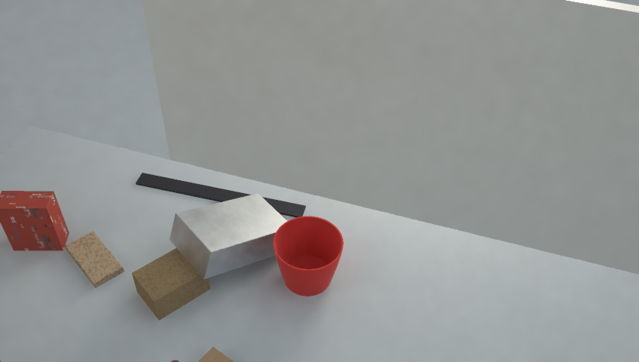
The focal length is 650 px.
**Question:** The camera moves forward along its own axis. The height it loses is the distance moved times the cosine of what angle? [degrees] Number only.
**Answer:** 45

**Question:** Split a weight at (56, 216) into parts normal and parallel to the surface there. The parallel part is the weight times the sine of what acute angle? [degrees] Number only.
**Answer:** 90

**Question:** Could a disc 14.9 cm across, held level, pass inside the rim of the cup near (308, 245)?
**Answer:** no

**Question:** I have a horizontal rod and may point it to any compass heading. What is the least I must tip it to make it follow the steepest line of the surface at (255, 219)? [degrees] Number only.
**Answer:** 20

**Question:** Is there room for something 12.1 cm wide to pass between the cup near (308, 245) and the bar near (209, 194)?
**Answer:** no

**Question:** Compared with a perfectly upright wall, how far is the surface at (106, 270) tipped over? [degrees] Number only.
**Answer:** 89

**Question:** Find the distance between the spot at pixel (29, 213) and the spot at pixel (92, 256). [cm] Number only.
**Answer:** 8.6

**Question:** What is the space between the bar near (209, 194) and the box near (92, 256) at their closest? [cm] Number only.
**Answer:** 9.6

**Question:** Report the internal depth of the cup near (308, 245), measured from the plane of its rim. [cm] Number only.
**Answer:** 5.8

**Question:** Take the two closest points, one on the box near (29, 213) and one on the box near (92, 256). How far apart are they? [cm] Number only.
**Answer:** 0.4

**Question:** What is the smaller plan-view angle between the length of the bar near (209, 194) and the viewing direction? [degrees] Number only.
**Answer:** 78

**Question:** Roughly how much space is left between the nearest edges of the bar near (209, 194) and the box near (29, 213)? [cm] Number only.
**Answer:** 10.8

